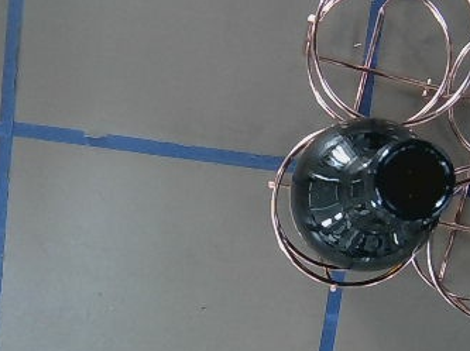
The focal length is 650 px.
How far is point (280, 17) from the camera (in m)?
0.440
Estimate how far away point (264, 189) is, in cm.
45.9
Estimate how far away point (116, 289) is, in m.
0.471
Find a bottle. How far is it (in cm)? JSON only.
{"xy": [373, 183], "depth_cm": 20.6}
